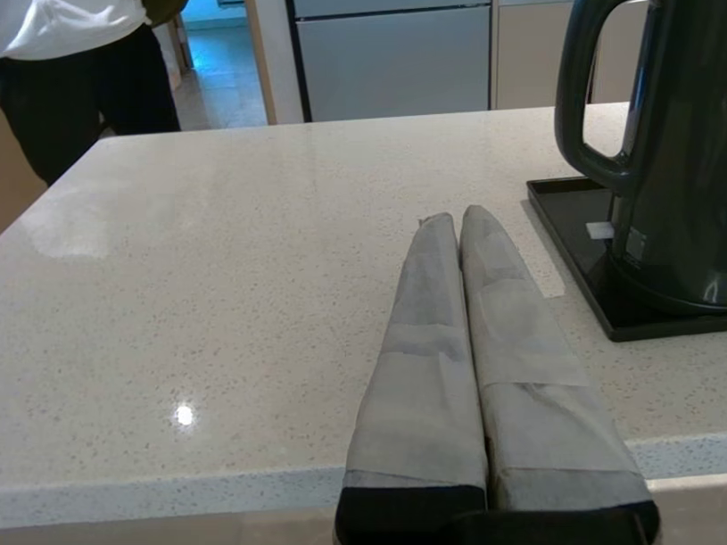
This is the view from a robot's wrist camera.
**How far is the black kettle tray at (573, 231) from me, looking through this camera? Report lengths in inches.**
21.0

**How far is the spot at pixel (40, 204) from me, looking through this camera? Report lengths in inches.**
27.4

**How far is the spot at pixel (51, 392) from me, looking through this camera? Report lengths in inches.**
17.2

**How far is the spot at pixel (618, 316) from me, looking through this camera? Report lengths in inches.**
17.0

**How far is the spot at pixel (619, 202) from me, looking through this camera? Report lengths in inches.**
17.0

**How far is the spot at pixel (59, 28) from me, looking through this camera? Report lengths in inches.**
54.6

